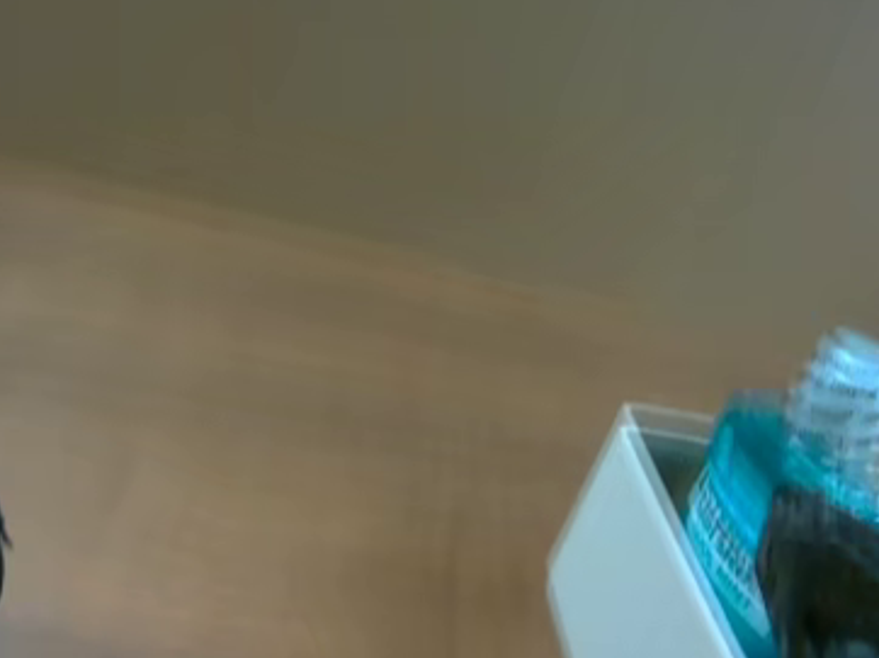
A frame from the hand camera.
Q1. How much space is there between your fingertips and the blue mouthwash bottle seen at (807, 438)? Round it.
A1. 10 inches.

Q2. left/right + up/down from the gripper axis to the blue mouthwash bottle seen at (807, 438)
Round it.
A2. 6 inches right, then 5 inches down.

